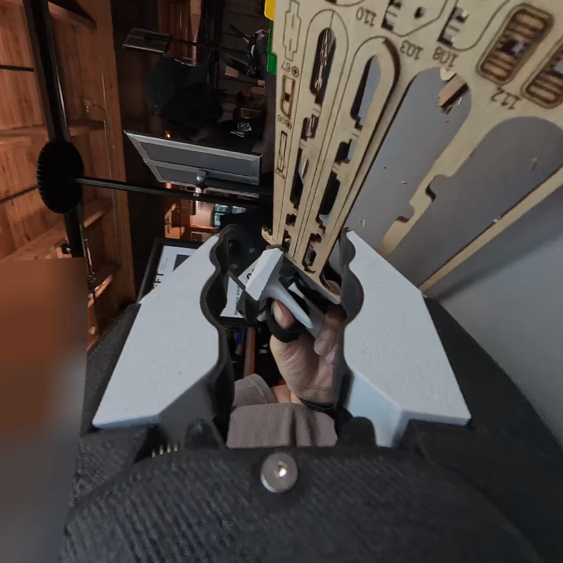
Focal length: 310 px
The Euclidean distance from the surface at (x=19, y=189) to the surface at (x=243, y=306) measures 4.454 meters.
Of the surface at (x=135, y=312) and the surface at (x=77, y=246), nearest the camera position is the surface at (x=135, y=312).
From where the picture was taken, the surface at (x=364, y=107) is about 0.231 meters away.
